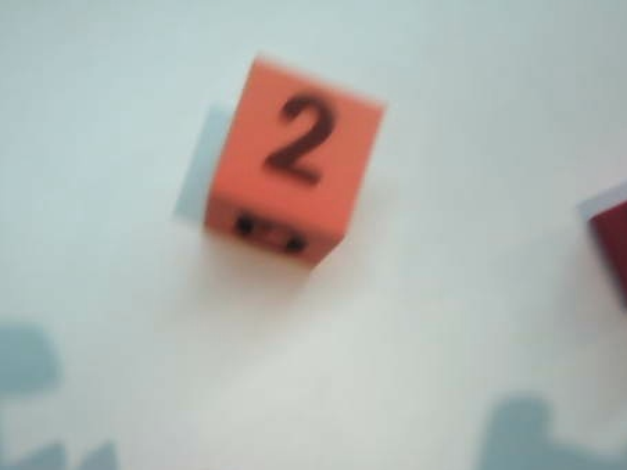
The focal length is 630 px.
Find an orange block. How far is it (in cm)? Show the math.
Location: (287, 178)
Opposite edges: (265, 245), (322, 82)
Span in pixels = sqrt((322 - 265)**2 + (245 - 82)**2) = 173 px
Actual span ~ 6.4 cm
Depth = focal length * actual span / span in pixels = 630 * 6.4 / 173 = 23.3 cm
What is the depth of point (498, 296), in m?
0.28
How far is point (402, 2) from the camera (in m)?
0.29
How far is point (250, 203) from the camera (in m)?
0.22
